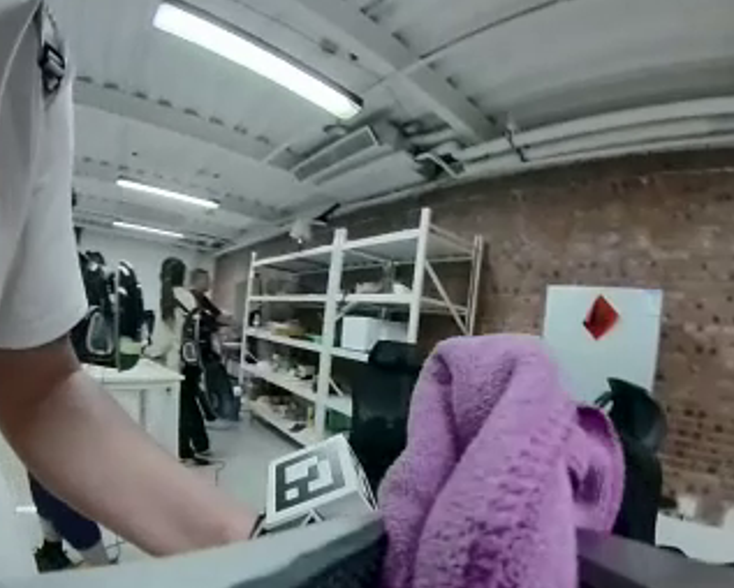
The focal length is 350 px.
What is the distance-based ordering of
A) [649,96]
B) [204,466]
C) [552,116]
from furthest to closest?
[204,466], [552,116], [649,96]

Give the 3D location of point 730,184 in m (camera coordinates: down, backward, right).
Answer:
(-0.673, -1.231, 1.838)

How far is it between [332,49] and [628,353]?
2.235 m

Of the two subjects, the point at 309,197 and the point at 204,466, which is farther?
the point at 309,197

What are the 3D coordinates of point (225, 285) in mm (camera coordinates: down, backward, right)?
(-158, -5702, -2267)

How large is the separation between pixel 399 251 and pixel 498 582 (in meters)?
2.558

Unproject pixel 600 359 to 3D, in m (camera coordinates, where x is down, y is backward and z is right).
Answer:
(0.250, -1.196, 0.934)

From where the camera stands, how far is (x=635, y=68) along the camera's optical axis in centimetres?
143.0

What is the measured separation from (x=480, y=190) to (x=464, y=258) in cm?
53.3

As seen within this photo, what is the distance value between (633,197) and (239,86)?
2709 millimetres

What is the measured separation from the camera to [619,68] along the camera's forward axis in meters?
1.483

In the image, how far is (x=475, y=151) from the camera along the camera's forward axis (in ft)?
7.016

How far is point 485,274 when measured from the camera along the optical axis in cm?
235.4

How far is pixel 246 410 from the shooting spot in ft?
12.448

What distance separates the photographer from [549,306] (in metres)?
1.397

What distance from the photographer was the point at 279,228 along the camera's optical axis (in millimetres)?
4915

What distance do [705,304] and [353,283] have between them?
2.838 metres

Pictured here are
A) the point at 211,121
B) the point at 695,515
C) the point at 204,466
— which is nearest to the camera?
the point at 695,515

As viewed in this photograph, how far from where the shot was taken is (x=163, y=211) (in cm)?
495.4

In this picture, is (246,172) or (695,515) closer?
(695,515)

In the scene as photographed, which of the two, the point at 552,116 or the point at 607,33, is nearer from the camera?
the point at 607,33

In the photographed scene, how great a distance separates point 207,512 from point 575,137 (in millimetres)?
2216

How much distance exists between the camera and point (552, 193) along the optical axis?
206.2cm
